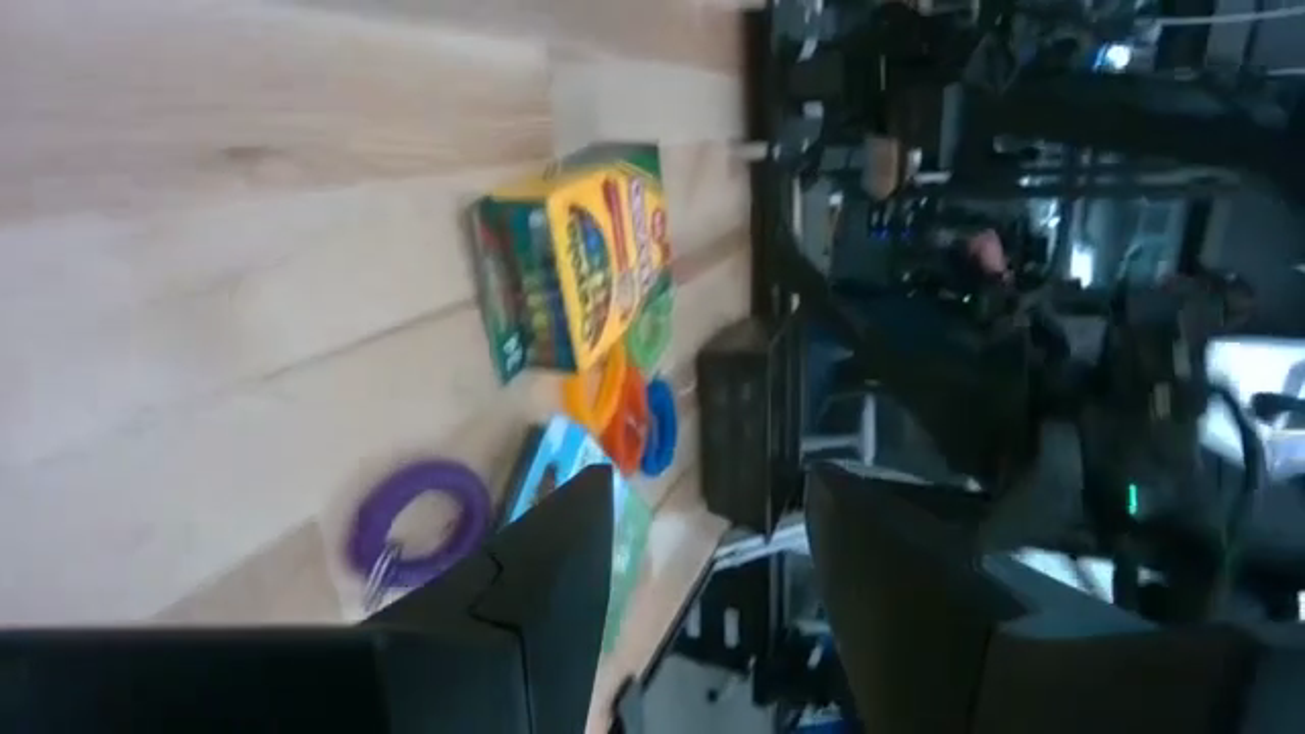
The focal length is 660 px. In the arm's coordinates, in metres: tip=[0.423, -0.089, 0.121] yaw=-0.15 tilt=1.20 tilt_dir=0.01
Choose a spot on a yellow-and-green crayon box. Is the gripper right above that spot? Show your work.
Yellow-and-green crayon box: pixel (573, 245)
Going straight down, the gripper lands at: (206, 417)
Offset right in the image ≈ 0.125 m
Offset up in the image ≈ 0.038 m
Image right, in the arm's axes = (cos(yaw), sin(yaw)) = (cos(-0.15), sin(-0.15)) = (0.989, -0.149)
Image up, in the arm's axes = (-sin(yaw), cos(yaw)) = (0.149, 0.989)
Move = offset right × image right + offset up × image up = 0.125 × (0.989, -0.149) + 0.038 × (0.149, 0.989) = (0.129, 0.019) m
New position = tip + move = (0.423, -0.089) + (0.129, 0.019) = (0.552, -0.070) m
Distance to move = √(0.129² + 0.019²) = 0.130 m
Lined up (within 0.02 m)? 0.130 ≥ 0.02, so no
